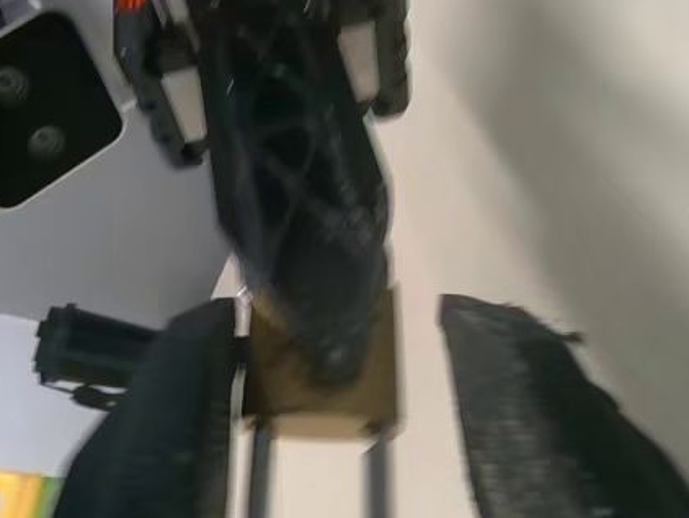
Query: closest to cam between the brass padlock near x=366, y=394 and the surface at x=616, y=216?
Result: It's the brass padlock near x=366, y=394.
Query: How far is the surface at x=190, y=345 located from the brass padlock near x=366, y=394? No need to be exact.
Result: Just about 31 mm.
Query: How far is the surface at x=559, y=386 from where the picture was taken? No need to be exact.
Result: Roughly 73 mm from the viewpoint.
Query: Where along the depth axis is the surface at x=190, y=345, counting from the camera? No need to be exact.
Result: The surface at x=190, y=345 sits about 81 mm away.
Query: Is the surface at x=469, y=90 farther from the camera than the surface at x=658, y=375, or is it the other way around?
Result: The surface at x=469, y=90.
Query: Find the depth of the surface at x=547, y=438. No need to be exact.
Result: Roughly 69 mm from the viewpoint.
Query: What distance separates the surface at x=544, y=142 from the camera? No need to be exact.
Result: Looks like 243 mm.
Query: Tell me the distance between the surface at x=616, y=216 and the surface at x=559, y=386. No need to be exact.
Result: Just about 142 mm.
